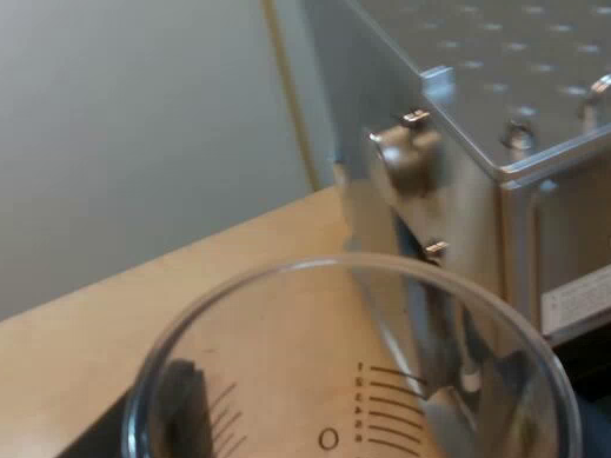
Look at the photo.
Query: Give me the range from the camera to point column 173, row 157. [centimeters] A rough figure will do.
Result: 112cm.
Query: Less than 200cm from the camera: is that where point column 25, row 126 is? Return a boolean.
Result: True
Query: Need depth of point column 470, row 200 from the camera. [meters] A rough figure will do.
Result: 0.25m.
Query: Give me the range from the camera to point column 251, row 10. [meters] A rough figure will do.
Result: 1.02m.
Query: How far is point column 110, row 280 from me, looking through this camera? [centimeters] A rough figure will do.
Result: 71cm.
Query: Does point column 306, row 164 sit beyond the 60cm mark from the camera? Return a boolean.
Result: True
